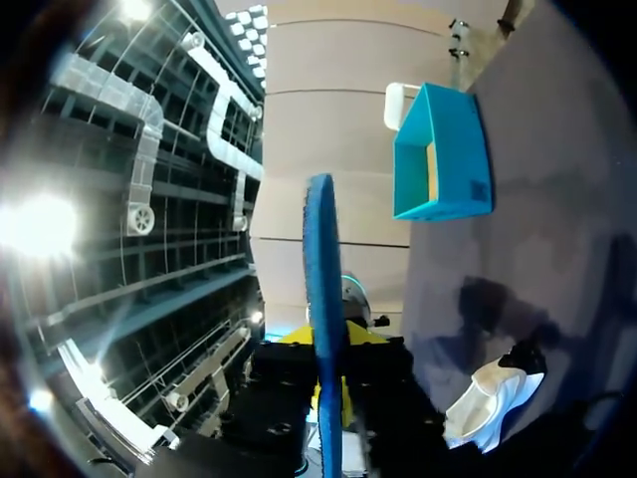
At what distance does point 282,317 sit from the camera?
210.1 cm

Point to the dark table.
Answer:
[557,248]

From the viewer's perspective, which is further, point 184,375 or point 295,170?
point 184,375

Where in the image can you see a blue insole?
(322, 280)

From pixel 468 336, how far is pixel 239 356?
737.5 cm

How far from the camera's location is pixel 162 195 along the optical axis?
10.546 ft

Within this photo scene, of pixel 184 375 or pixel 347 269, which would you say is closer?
pixel 347 269

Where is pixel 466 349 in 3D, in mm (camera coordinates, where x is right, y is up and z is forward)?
(321, -250, 383)

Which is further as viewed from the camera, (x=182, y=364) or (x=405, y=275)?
(x=182, y=364)

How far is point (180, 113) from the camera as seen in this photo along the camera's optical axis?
9.930ft

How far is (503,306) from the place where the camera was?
11.30 inches

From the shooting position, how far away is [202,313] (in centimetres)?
456.2

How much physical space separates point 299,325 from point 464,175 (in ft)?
6.816

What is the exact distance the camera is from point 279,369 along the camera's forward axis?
0.245ft

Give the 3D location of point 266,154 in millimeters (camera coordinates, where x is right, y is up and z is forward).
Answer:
(-626, 851, 1781)

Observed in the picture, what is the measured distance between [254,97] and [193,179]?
315.9 cm

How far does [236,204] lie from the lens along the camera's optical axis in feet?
18.487

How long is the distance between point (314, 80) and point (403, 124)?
151.1 cm

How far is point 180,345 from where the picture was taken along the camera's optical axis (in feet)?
11.958
